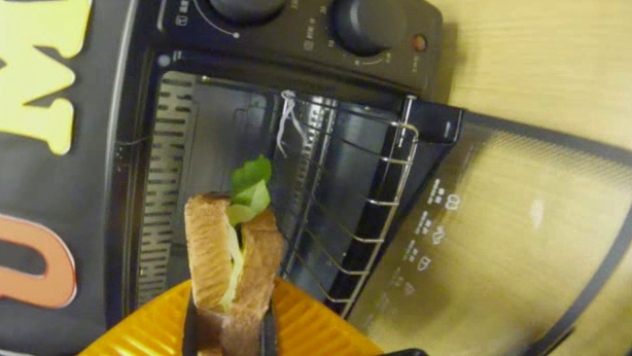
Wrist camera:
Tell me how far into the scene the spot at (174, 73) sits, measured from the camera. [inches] I'd say 5.0 in.
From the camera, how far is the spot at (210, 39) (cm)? I'd say 11.9 cm.
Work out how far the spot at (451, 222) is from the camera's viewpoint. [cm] Estimated at 20.1 cm.
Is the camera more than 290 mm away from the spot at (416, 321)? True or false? false
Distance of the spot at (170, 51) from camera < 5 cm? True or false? false
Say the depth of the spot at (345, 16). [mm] Roughly 136 mm from the viewpoint.
